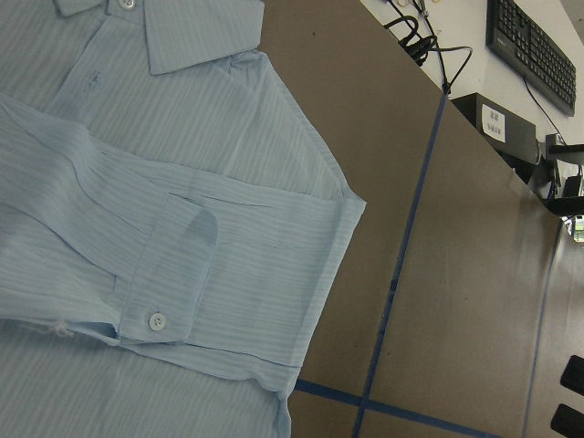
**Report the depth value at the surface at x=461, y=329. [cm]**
57.2

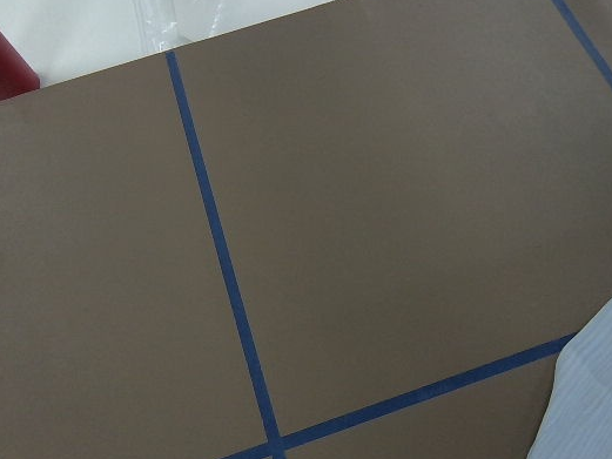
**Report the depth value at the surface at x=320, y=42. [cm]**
55.6

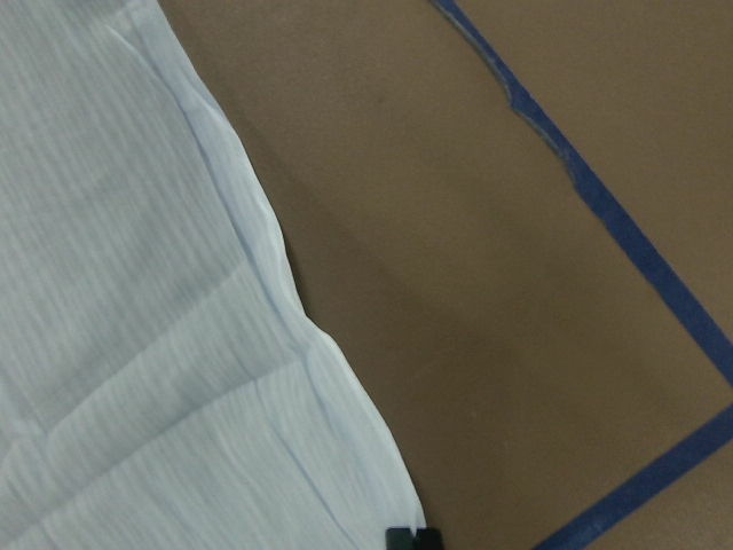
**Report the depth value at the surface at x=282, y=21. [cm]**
22.0

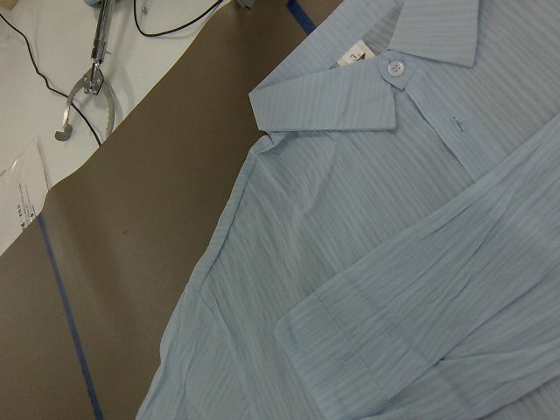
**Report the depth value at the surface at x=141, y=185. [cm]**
43.0

